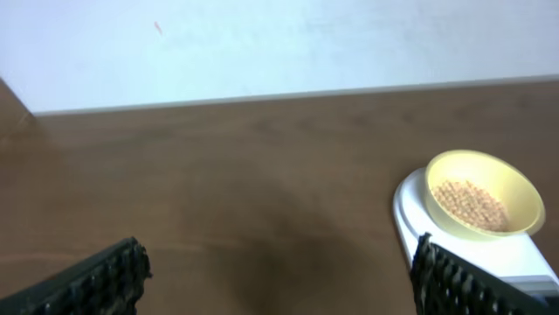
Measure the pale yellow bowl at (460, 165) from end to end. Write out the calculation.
Real size ~ 12.2 cm
Endpoints: (425, 195), (539, 195)
Size in the image = 539 - 425 = 114 px
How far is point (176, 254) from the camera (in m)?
0.381
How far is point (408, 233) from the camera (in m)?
0.356
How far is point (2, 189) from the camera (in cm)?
48.3
